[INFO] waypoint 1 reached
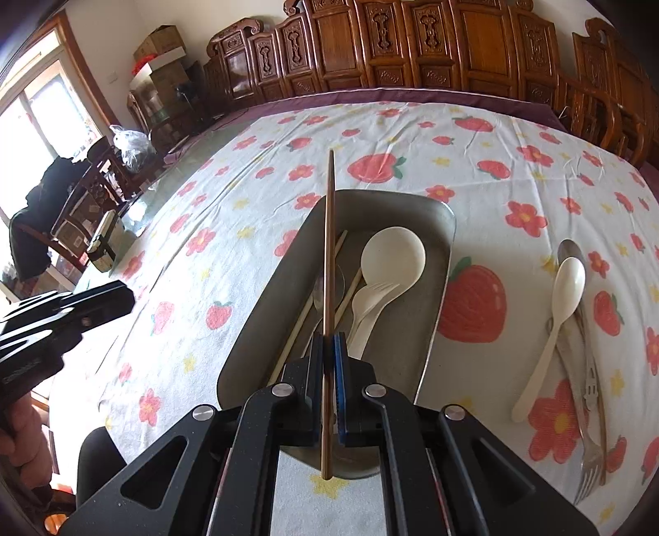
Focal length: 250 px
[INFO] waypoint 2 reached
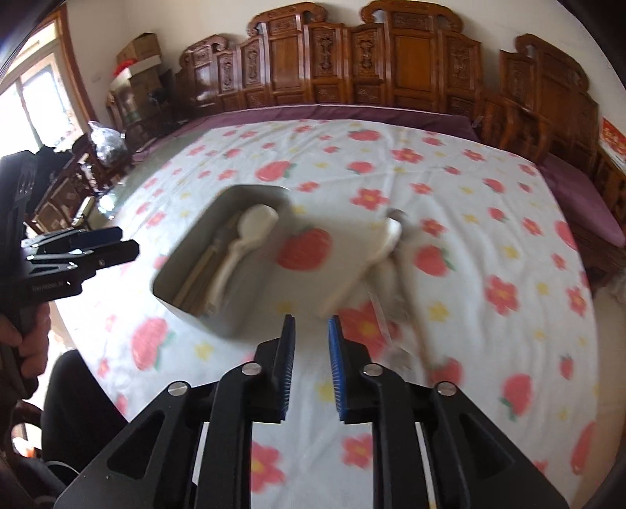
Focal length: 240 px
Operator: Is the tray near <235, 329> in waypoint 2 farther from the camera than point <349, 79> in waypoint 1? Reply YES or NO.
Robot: NO
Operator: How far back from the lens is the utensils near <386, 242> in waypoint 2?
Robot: 29.7 cm
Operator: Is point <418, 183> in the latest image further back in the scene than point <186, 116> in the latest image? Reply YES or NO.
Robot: NO
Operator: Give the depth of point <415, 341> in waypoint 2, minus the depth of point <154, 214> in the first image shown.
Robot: -25.7 cm
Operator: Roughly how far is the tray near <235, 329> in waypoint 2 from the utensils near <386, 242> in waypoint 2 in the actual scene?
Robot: 20.9 cm
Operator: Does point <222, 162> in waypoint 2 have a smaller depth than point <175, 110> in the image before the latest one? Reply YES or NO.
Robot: YES
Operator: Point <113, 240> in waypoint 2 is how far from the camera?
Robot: 18.3 cm
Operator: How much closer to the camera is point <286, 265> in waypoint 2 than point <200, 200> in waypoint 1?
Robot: 11.7 cm
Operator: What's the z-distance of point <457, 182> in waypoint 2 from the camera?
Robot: 36.7 cm
